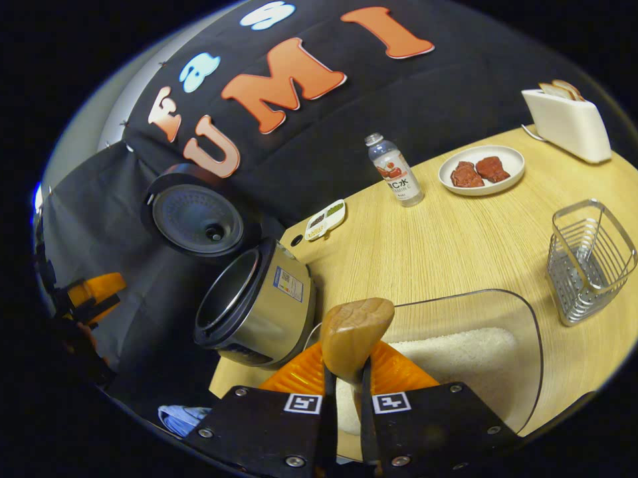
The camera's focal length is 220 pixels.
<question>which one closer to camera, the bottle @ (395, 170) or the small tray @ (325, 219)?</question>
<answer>the bottle</answer>
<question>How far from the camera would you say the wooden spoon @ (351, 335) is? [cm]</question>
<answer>approximately 8.5cm</answer>
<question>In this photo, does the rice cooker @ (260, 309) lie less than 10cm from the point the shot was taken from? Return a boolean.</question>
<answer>false</answer>
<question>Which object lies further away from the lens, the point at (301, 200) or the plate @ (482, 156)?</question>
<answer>the point at (301, 200)</answer>
